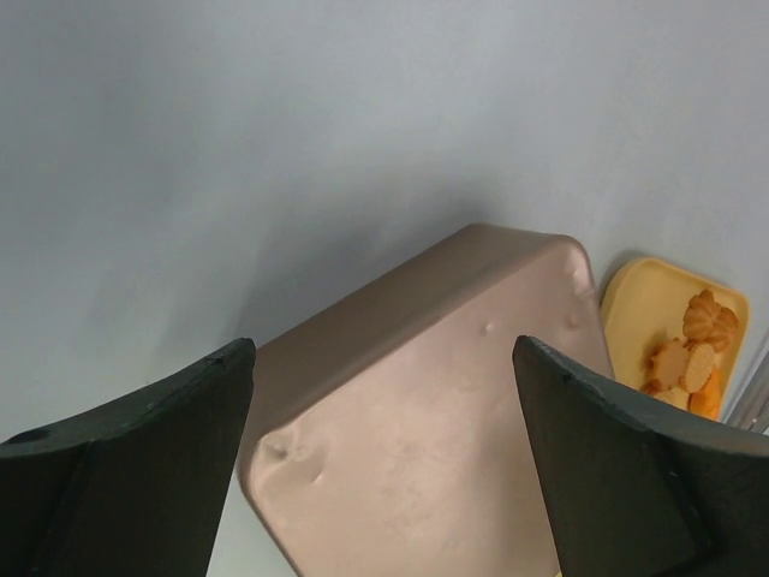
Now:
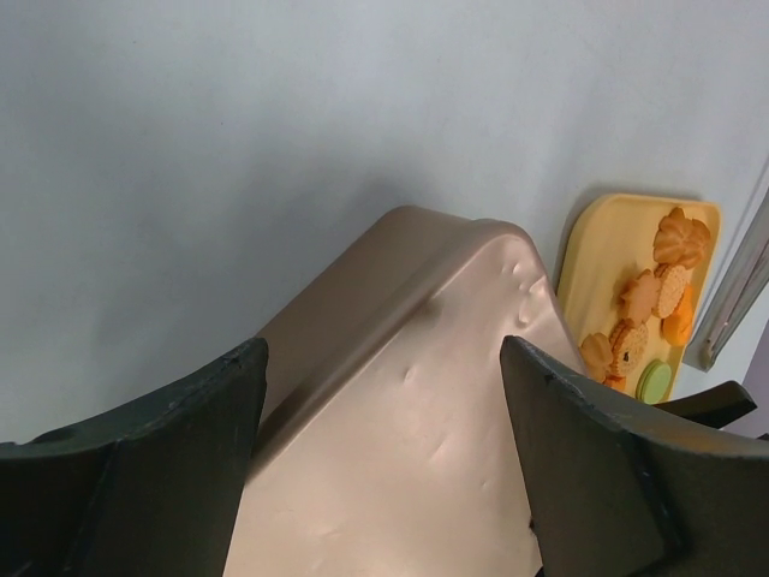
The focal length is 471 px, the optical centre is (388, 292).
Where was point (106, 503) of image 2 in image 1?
on the gripper
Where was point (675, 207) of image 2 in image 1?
[706, 289]
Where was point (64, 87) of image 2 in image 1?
[282, 80]
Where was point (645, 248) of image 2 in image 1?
[676, 320]
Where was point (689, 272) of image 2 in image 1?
[717, 355]
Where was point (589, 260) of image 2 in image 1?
[622, 313]
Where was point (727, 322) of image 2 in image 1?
[756, 419]
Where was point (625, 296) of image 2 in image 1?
[654, 358]
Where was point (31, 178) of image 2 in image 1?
[247, 132]
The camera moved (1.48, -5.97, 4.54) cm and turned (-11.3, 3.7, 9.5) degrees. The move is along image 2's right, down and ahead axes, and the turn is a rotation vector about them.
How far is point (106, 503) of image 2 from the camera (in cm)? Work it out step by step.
Same point in image 1: it moves with the camera, so can't triangulate
Depth by eye: about 6.5 cm
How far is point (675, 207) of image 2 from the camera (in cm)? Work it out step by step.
Same point in image 1: (706, 289)
Lens distortion: small
With the camera's turn undone = (706, 289) rotated by (11.3, -3.7, -9.5) degrees = (660, 147)
Shift in y = 147 - 207 = -60 px
Pixels from centre = 147 - 292 = -145 px
Depth = (focal length * move down - pixels from centre * move ahead) / shift = (471 * (-5.97) - (-145) * 4.54) / (-60) = (-2811.87 - (-658.3)) / (-60) = -2153.57 / (-60) = 35.9 cm
